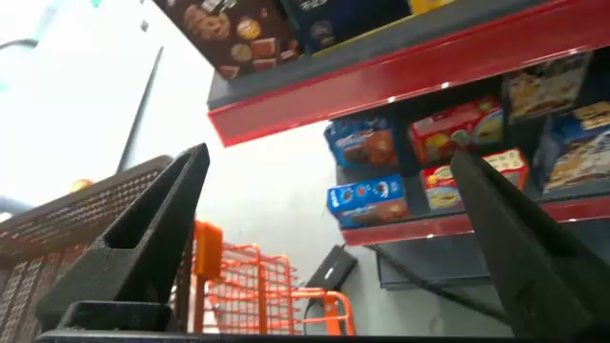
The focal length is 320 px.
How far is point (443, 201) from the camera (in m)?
0.489
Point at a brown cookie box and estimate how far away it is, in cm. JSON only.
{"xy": [240, 33], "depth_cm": 24.1}
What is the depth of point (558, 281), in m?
0.071
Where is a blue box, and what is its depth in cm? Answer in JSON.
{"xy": [367, 203], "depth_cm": 49.2}
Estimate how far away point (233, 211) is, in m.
1.338
